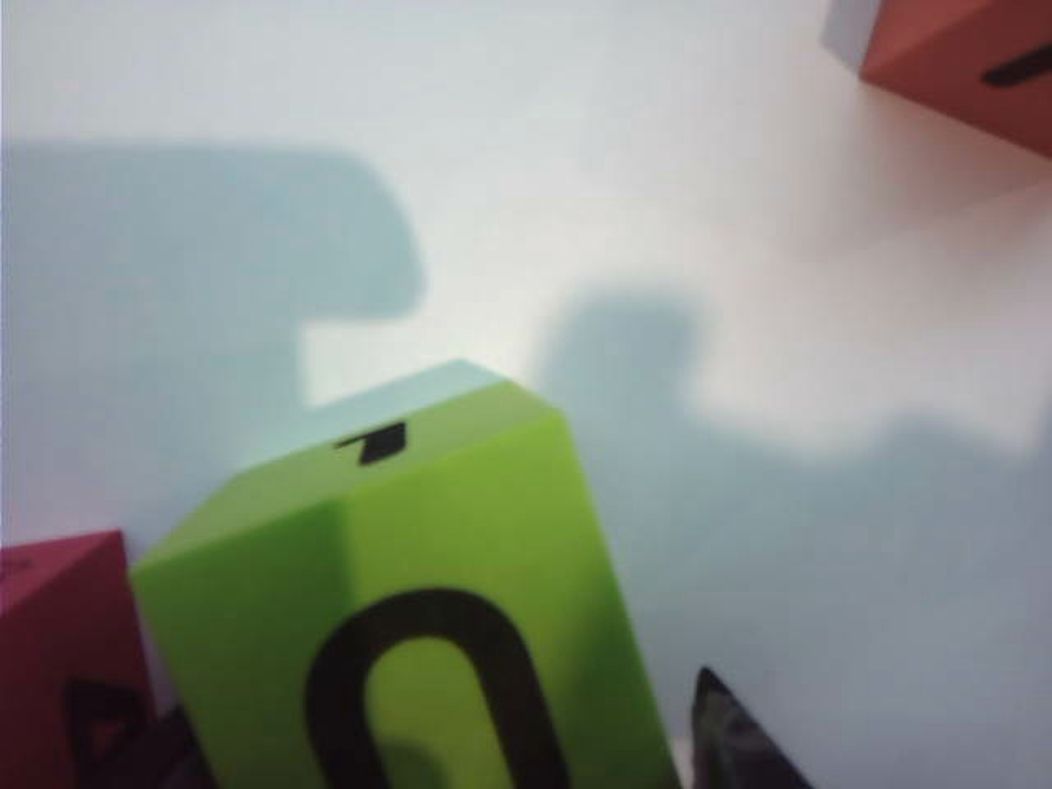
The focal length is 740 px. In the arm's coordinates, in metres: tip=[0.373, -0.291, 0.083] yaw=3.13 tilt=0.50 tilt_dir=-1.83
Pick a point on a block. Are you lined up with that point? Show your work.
Block: at (388, 609)
Where the gripper would land: (467, 695)
Offset right in the picture ≈ -0.009 m
Offset up in the picture ≈ 0.014 m
Picture right, in the arm's axes = (cos(yaw), sin(yaw)) = (cos(3.13), sin(3.13)) = (-1.000, 0.012)
Picture up, in the arm's axes = (-sin(yaw), cos(yaw)) = (-0.012, -1.000)
Move = offset right × picture right + offset up × picture up = -0.009 × (-1.000, 0.012) + 0.014 × (-0.012, -1.000) = (0.009, -0.014) m
Goal = tip + move = (0.373, -0.291) + (0.009, -0.014) = (0.382, -0.305) m
Distance to move = √(0.009² + (-0.014)²) = 0.017 m
Lined up (within 0.02 m)? 0.017 < 0.02, so yes
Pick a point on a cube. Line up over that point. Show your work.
Cube: at (970, 58)
Where the gripper would land: (467, 695)
Offset right in the picture ≈ 0.081 m
Offset up in the picture ≈ 0.095 m
Picture right, in the arm's axes = (cos(yaw), sin(yaw)) = (cos(3.13), sin(3.13)) = (-1.000, 0.012)
Picture up, in the arm's axes = (-sin(yaw), cos(yaw)) = (-0.012, -1.000)
Move = offset right × picture right + offset up × picture up = 0.081 × (-1.000, 0.012) + 0.095 × (-0.012, -1.000) = (-0.082, -0.094) m
Goal = tip + move = (0.373, -0.291) + (-0.082, -0.094) = (0.291, -0.385) m
Distance to move = √((-0.082)² + (-0.094)²) = 0.125 m
Lined up before the move (within 0.02 m)? 0.125 ≥ 0.02, so no
